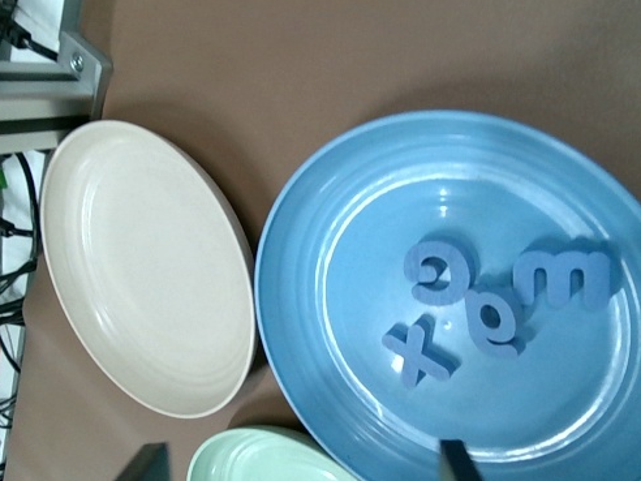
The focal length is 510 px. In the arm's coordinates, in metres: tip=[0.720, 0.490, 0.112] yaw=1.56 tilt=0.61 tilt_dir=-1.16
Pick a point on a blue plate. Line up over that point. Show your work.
Blue plate: at (545, 404)
Going straight down, the gripper lands at: (426, 331)
Error right in the picture: about 0.057 m
Error up in the picture: about -0.023 m
Picture right, in the arm's axes = (cos(yaw), sin(yaw)) = (cos(1.56), sin(1.56)) = (0.011, 1.000)
Picture up, in the arm's axes = (-sin(yaw), cos(yaw)) = (-1.000, 0.011)
Move = error right * picture right + error up * picture up = 0.057 * (0.011, 1.000) + (-0.023) * (-1.000, 0.011) = (0.024, 0.057) m
Target = tip + move = (0.720, 0.490) + (0.024, 0.057) = (0.744, 0.547) m
Length of the move = sqrt(0.024^2 + 0.057^2) = 0.062 m
Lined up before the move (within 0.02 m)? 0.062 >= 0.02, so no
